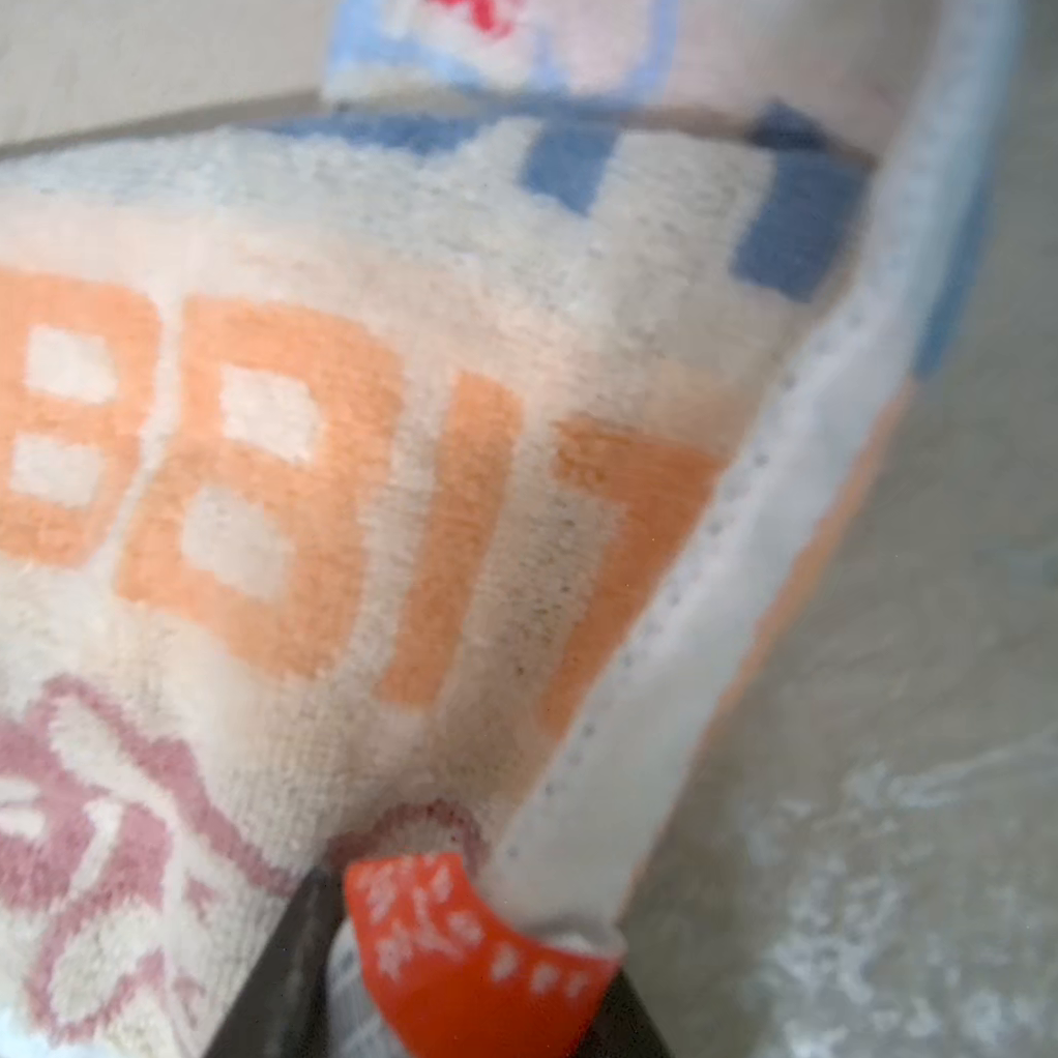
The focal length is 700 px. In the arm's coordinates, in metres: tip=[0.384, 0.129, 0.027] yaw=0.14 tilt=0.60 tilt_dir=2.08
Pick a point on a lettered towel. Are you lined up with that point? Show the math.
Lettered towel: pixel (77, 536)
Spot straight below the gripper: (427, 916)
Error right in the picture ~ -0.057 m
Error up in the picture ~ 0.049 m
Picture right, in the arm's axes = (cos(yaw), sin(yaw)) = (cos(0.14), sin(0.14)) = (0.990, 0.140)
Picture up, in the arm's axes = (-sin(yaw), cos(yaw)) = (-0.140, 0.990)
Move = error right * picture right + error up * picture up = -0.057 * (0.990, 0.140) + 0.049 * (-0.140, 0.990) = (-0.063, 0.041) m
New position = tip + move = (0.384, 0.129) + (-0.063, 0.041) = (0.321, 0.170) m
Distance to move = sqrt((-0.063)**2 + 0.041**2) = 0.075 m
Lined up (within 0.02 m)? 0.075 >= 0.02, so no
